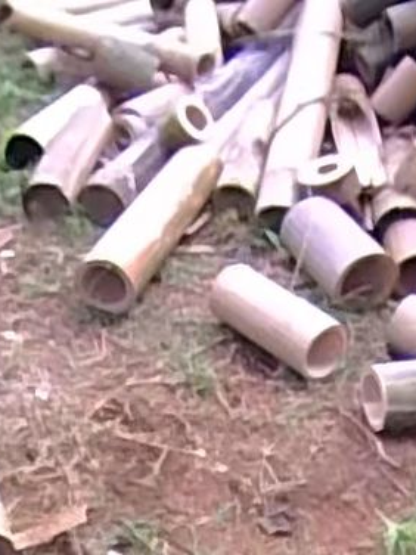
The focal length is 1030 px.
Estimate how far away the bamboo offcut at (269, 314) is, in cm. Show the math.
Edge pixels: (215, 278), (341, 362)
Physical size ≈ 15.2 cm
Apparent size = √((341 - 215)² + (362 - 278)²) = 151 px
Depth = focal length × physical size / apparent size = 1030 × 15.2 / 151 = 103.7 cm
